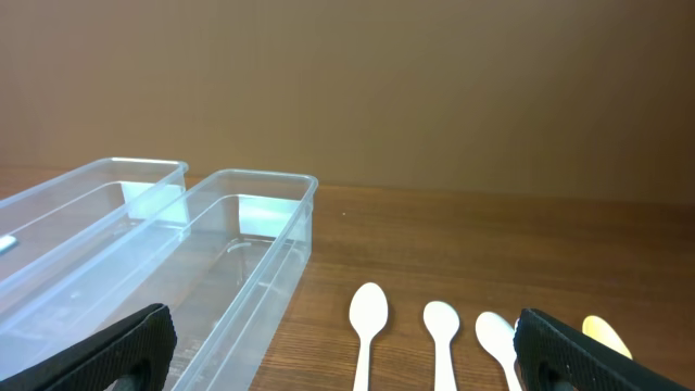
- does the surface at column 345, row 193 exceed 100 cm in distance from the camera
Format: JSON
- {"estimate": false}
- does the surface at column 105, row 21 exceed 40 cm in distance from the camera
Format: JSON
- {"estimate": true}
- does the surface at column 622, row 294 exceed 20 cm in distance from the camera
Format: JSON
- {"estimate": true}
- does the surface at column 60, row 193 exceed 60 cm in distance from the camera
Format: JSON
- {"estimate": false}
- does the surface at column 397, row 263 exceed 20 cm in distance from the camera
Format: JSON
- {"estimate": true}
